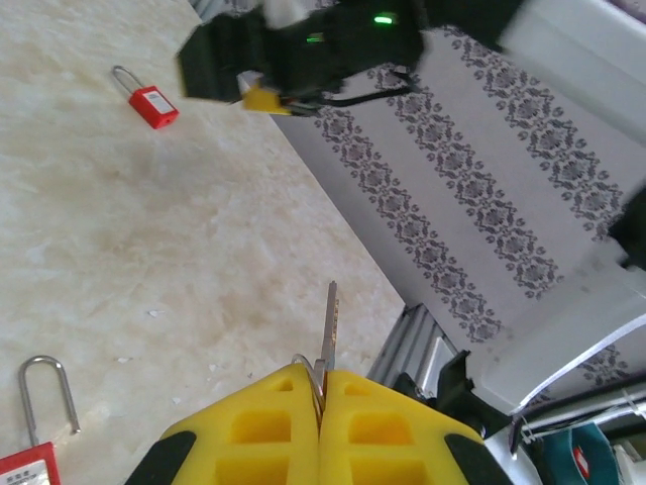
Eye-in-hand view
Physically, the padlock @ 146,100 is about 10.0 centimetres in length.
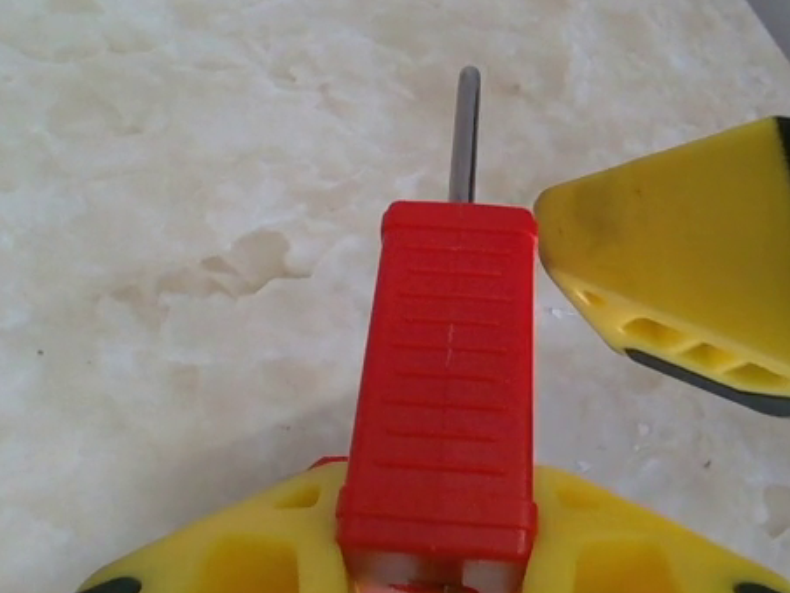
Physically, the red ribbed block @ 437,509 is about 4.6 centimetres in length.
